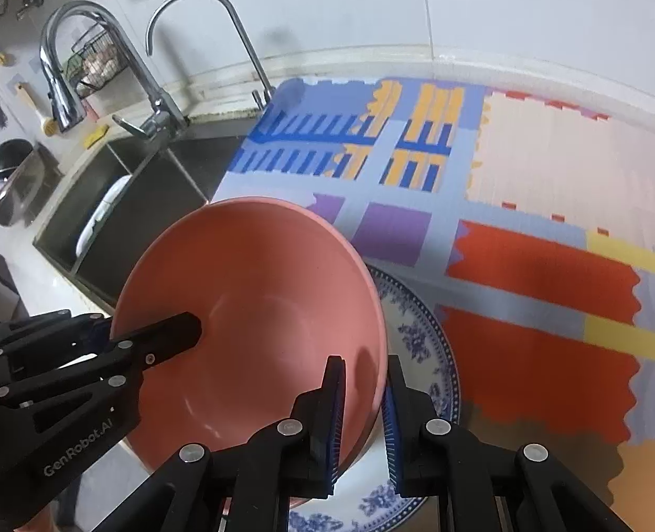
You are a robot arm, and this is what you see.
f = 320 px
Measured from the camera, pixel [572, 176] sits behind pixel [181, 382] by 10.2 cm.
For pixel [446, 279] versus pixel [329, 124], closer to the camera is pixel [446, 279].
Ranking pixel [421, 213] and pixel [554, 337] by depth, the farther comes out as pixel [421, 213].
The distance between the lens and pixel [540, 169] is 27.0 cm.
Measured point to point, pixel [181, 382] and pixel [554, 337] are 25.0 cm apart.
